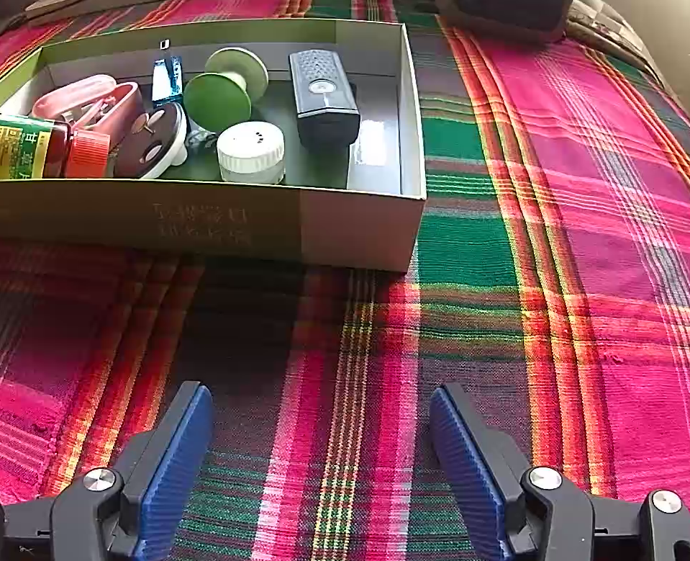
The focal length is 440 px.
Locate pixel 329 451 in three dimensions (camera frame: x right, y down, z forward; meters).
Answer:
(-0.004, 0.047, 0.116)

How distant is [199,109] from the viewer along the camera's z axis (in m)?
0.186

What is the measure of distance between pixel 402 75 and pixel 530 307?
132 mm

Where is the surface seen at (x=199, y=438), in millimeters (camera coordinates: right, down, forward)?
(-37, 41, 105)

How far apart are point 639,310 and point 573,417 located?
0.201 ft

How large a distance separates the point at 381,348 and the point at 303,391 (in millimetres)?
28

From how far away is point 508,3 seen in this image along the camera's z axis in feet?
0.944

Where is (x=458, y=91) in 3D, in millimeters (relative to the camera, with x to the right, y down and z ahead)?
(69, -113, 243)

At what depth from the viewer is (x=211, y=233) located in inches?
5.72

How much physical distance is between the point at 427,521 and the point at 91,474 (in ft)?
0.273

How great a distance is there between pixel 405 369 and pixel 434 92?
0.580ft

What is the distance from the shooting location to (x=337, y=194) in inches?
5.03

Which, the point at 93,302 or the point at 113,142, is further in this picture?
the point at 113,142

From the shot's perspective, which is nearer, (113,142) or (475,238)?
(475,238)

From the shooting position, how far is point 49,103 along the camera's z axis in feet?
0.577

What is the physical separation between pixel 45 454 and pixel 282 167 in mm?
138

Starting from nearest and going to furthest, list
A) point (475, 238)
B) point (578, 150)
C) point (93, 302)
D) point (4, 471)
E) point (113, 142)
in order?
point (4, 471)
point (93, 302)
point (475, 238)
point (113, 142)
point (578, 150)

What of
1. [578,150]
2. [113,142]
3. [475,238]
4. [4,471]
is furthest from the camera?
[578,150]

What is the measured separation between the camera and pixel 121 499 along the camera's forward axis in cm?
6.6

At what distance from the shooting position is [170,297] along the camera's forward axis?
0.471 ft

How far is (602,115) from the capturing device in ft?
0.811

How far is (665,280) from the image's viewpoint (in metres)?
0.160
